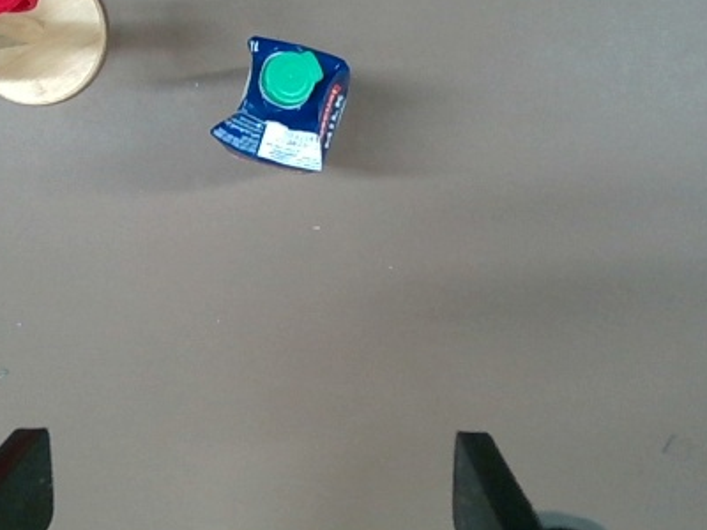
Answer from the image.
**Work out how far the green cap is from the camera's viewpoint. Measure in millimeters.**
About 405 mm.

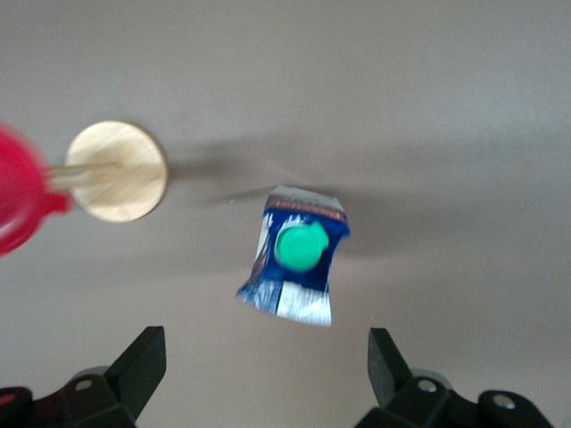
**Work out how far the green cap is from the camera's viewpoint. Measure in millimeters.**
About 237 mm.

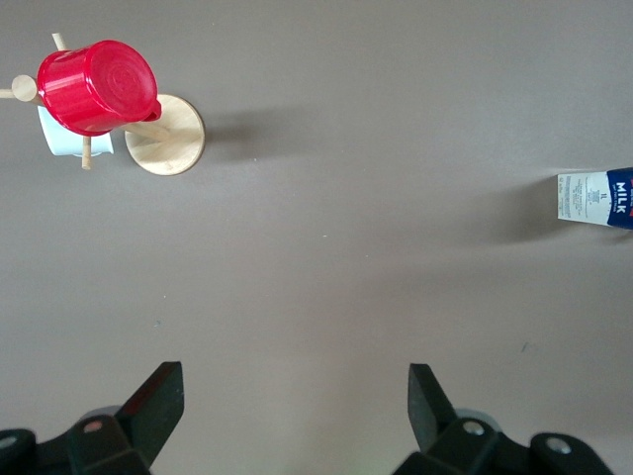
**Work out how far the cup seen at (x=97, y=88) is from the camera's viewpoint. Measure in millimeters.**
About 310 mm.

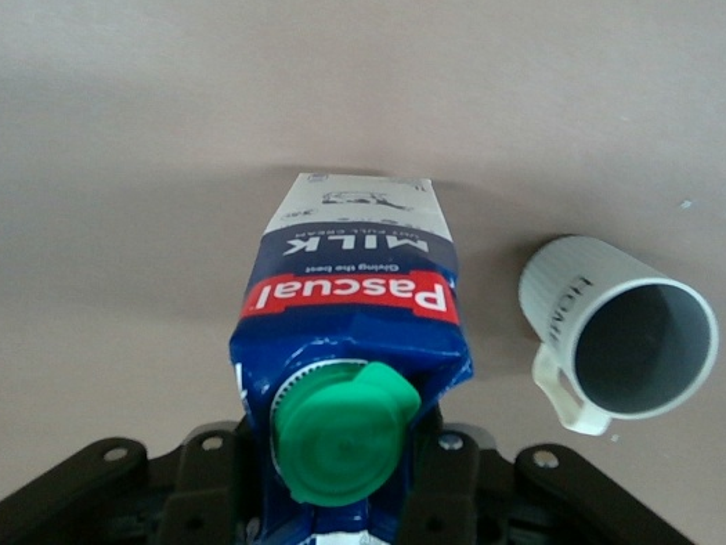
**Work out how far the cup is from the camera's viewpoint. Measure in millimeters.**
About 292 mm.

